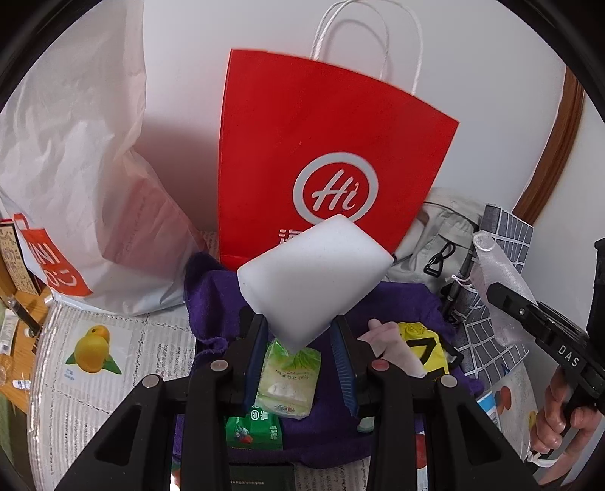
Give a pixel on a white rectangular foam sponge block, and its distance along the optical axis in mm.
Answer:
(315,273), 117 mm

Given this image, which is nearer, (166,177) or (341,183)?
(341,183)

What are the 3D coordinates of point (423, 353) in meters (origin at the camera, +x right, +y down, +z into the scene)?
(0.159, 0.116, 0.249)

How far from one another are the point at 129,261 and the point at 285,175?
15.7 cm

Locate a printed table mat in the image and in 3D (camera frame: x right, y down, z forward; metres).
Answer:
(110,362), at (-0.216, 0.115, 0.181)

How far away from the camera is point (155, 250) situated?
19.1cm

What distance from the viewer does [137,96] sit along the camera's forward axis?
4.11 inches

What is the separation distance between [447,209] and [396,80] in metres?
0.199

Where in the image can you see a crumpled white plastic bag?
[83,170]

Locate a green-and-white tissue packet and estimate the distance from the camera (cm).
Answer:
(289, 377), 20.4 cm

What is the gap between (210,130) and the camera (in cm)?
25.3

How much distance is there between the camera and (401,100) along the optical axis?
153 mm

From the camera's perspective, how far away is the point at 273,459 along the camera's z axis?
144 mm

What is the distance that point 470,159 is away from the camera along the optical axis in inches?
12.90

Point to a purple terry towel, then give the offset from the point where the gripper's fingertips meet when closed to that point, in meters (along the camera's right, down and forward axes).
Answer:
(400, 302), offset (0.156, 0.026, 0.198)

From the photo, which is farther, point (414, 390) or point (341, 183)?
point (341, 183)

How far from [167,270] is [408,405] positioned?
24.0 cm

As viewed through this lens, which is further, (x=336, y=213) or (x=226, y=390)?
(x=336, y=213)

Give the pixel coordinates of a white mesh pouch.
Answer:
(491,264)

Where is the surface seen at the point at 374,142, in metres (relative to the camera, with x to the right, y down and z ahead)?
(0.068, -0.108, 0.182)

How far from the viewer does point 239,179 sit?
0.198 meters

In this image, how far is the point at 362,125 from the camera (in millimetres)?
170

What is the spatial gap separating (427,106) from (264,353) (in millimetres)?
239
